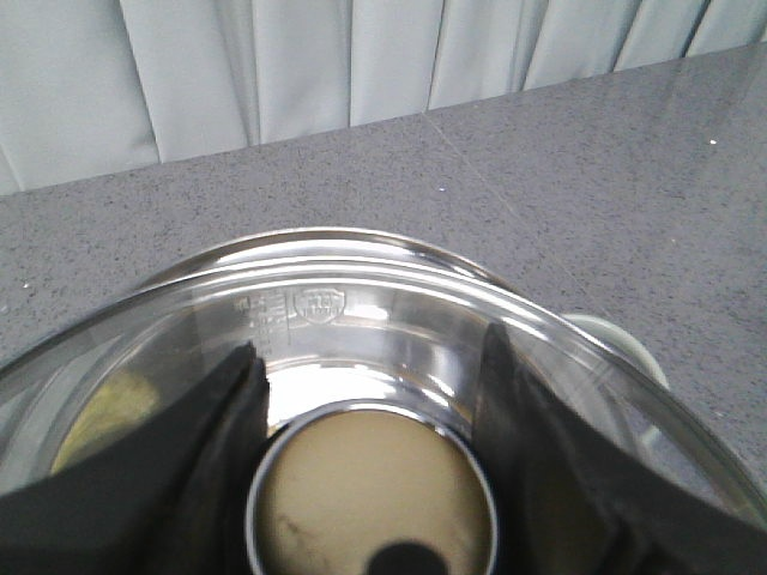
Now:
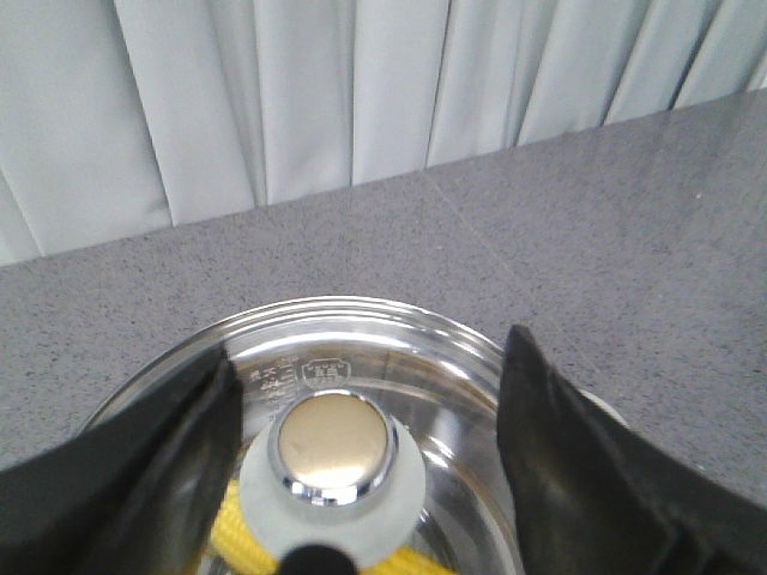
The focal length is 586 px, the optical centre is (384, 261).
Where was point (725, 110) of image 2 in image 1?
[740, 60]
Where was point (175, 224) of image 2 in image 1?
[163, 161]
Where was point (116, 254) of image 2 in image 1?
[99, 190]
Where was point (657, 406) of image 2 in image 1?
[671, 351]
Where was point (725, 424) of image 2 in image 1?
[742, 368]
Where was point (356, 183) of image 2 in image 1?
[354, 124]
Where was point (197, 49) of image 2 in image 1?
out of view
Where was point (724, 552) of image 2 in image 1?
on the gripper
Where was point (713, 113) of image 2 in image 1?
[727, 62]
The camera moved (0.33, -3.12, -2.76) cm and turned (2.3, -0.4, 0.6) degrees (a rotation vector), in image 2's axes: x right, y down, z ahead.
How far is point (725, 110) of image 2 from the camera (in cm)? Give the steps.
Same point in image 1: (740, 60)
Lens distortion: small
With the camera's turn undone = (740, 60) rotated by (-2.3, 0.4, -0.6) degrees = (739, 81)
Parallax in y = 81 - 110 = -29 px
Pixels from centre = 81 - 261 = -180 px
Depth = (focal length * move down - pixels from centre * move ahead) / parallax = (586 * (-3.12) - (-180) * (-2.76)) / (-29) = (-1828.32 - 496.8) / (-29) = -2325.12 / (-29) = 80.2 cm
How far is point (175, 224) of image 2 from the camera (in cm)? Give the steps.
Same point in image 1: (163, 161)
Lens distortion: small
With the camera's turn undone = (163, 161) rotated by (-2.3, 0.4, -0.6) degrees = (168, 188)
Parallax in y = 188 - 224 = -36 px
Pixels from centre = 188 - 261 = -73 px
Depth = (focal length * move down - pixels from centre * move ahead) / parallax = (586 * (-3.12) - (-73) * (-2.76)) / (-36) = (-1828.32 - 201.48) / (-36) = -2029.8 / (-36) = 56.4 cm
